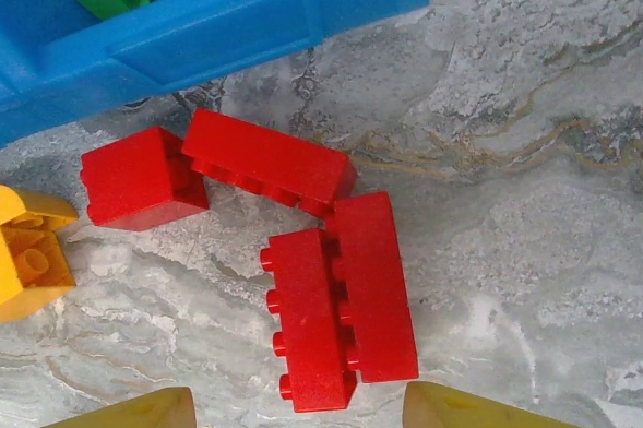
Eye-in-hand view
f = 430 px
From the point of view of a person staring straight into this camera, is the yellow brick at pixel [13, 271] toward their left or right?

Right

Looking through the wrist camera, on which side of the gripper would you find the yellow brick at pixel [13, 271]: right or left?

Left

